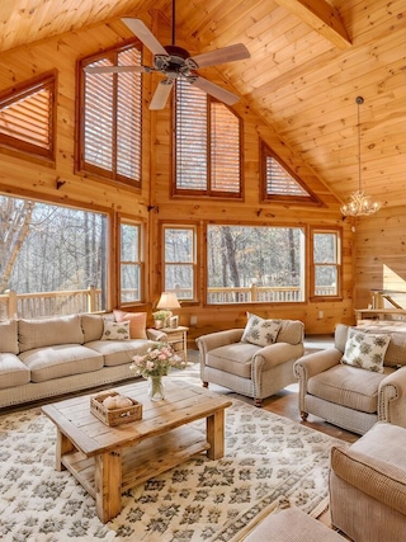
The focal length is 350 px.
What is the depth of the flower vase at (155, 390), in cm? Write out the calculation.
Edge pixels: (154, 375), (157, 401)
True size ≈ 20.2 cm
Apparent size = √((157 − 154)² + (401 − 375)²) = 26 px
Distance = focal length × true size / apparent size = 350 × 20.2 / 26 = 271.9 cm
